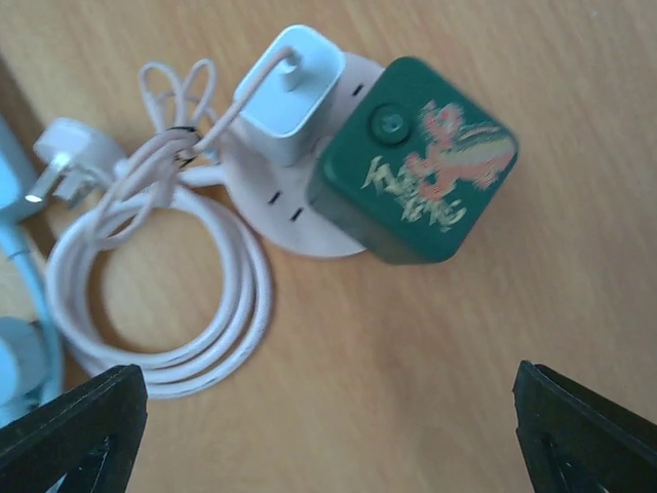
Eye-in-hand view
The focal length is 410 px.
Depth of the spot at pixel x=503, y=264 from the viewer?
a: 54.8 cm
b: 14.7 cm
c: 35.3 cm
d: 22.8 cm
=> d
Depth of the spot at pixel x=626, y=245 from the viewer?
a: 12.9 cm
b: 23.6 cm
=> b
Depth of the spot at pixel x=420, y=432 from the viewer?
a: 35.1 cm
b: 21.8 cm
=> b
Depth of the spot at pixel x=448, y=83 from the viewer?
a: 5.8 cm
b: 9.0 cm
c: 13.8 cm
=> c
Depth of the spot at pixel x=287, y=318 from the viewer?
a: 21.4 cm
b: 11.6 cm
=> a
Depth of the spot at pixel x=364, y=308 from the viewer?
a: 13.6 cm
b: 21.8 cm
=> b
